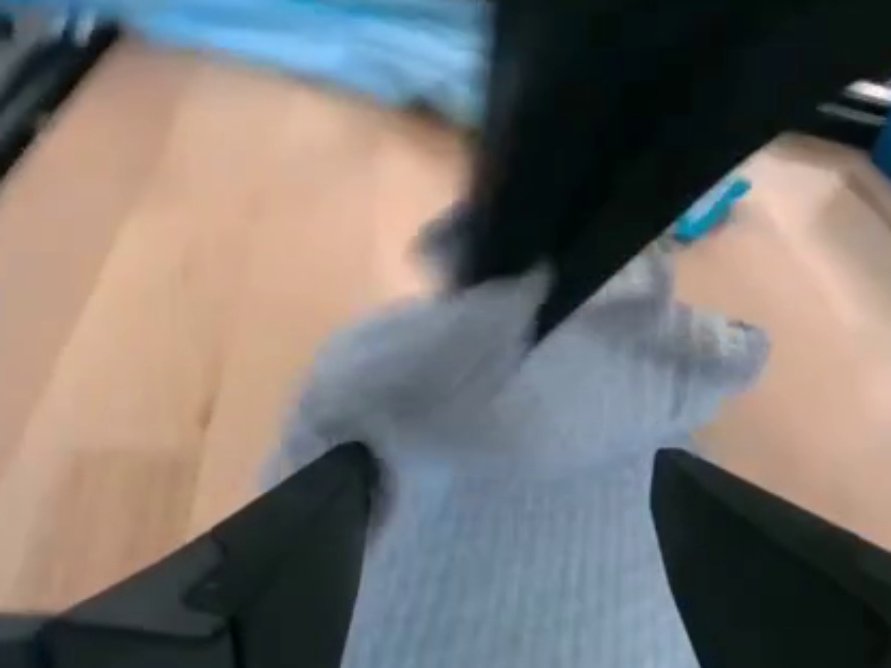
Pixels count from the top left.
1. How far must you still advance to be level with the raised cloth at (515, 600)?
Close to 5.4 centimeters.
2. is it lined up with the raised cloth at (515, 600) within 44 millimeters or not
no
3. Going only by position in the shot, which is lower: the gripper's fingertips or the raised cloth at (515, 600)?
In the shot, the raised cloth at (515, 600) appears lower than the gripper's fingertips.
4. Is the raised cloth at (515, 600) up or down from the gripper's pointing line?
It's down in the gripper's frame.
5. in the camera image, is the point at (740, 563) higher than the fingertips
No.
